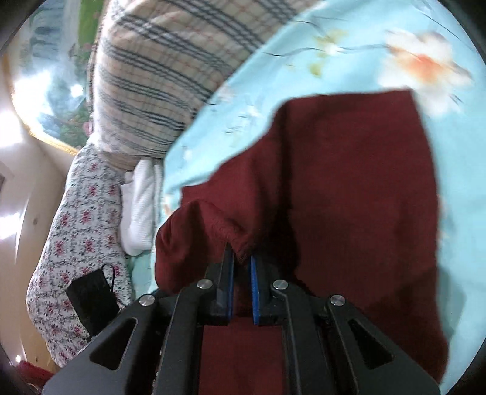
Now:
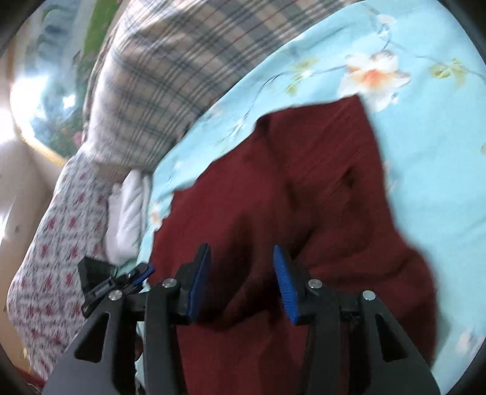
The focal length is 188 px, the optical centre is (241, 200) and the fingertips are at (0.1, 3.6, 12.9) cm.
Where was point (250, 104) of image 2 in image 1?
[265, 85]
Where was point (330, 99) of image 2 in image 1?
[371, 88]
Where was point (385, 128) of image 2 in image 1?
[446, 142]
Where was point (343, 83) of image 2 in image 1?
[385, 68]
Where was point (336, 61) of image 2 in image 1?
[371, 37]
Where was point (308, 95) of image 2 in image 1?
[339, 80]
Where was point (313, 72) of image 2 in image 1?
[342, 49]
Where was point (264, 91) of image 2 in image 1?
[281, 69]
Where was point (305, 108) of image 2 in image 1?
[337, 96]
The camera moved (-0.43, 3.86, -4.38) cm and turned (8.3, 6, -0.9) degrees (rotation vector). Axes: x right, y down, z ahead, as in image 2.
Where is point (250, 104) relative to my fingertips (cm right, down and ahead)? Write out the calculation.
Match in image 1: (265, 85)
Lens distortion: too large to triangulate
Estimated depth ≈ 29.7 cm
Right of the camera ≈ 1.6 cm
Down from the camera ≈ -16.7 cm
Offset = (right, down, depth) - fingertips = (1.6, -16.7, 29.7) - (0.1, 3.6, 12.9) = (1.5, -20.3, 16.8) cm
Between the fingers? no
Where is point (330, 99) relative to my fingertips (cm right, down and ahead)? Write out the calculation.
Match in image 1: (371, 88)
Lens distortion: too large to triangulate
Estimated depth ≈ 18.1 cm
Right of the camera ≈ 10.5 cm
Down from the camera ≈ -11.9 cm
Offset = (right, down, depth) - fingertips = (10.5, -11.9, 18.1) - (0.1, 3.6, 12.9) = (10.4, -15.5, 5.2) cm
Between the fingers? no
